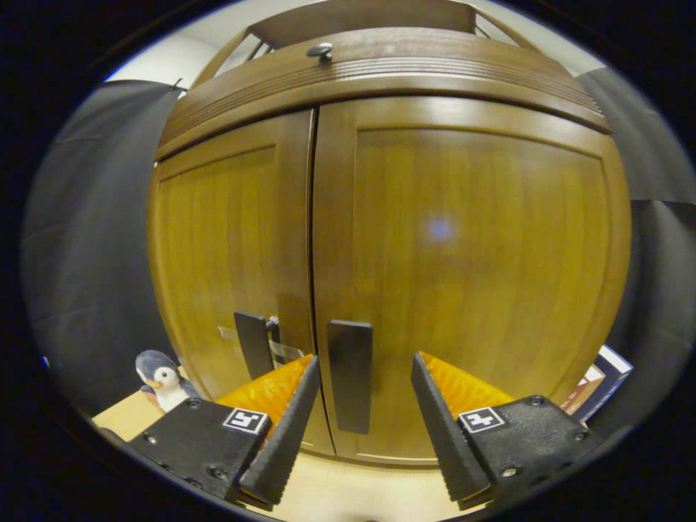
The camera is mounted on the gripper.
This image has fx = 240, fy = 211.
<question>Could you tell me how far apart the surface at (426, 195) and the surface at (182, 320) really are (meters)? Just the number.</question>
<answer>0.329</answer>
<question>Tell me the distance between the camera and the surface at (495, 286). Use meters. Just the number.</question>
<answer>0.134</answer>
<question>What depth does the camera see the surface at (524, 290) at (meters)? Just the number.</question>
<answer>0.127</answer>
<question>How far is the surface at (276, 172) from the surface at (399, 363) (meters)? Just the number.</question>
<answer>0.198</answer>
<question>I'm checking: the surface at (182, 320) further than 0.51 meters from the camera? Write 1 for yes and 0 for no.</question>
<answer>0</answer>
<question>How much depth separates the surface at (426, 195) from the surface at (399, 363) (meters)? Just the number.</question>
<answer>0.027</answer>
